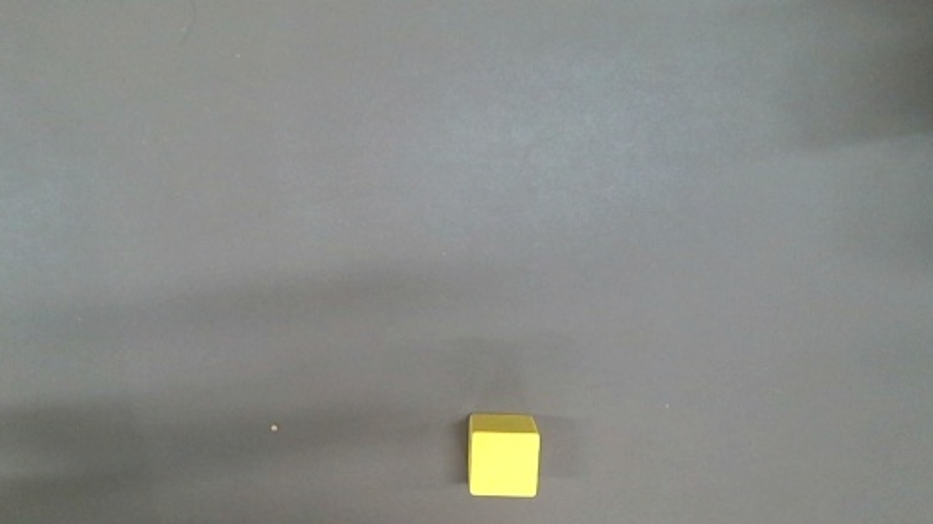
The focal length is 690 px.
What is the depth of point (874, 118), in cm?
49.5
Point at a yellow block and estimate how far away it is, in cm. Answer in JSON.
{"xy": [501, 439], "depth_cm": 50.9}
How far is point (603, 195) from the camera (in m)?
0.511
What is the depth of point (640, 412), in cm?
54.7
